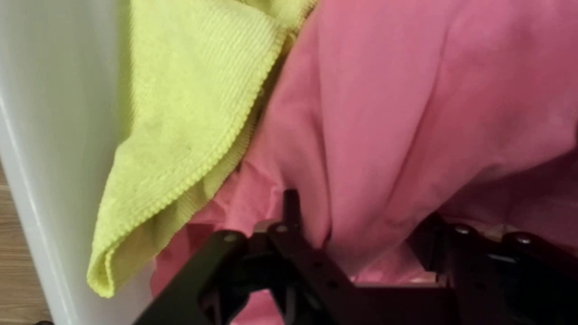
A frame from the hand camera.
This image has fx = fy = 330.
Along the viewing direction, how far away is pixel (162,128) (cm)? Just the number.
14.8
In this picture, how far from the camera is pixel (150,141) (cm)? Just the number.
14.8
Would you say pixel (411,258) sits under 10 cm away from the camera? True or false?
False.
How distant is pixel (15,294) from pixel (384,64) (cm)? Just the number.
80.9
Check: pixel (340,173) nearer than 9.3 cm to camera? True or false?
False.
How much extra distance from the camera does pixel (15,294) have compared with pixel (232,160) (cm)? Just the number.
48.1
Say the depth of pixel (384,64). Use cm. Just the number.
12.5
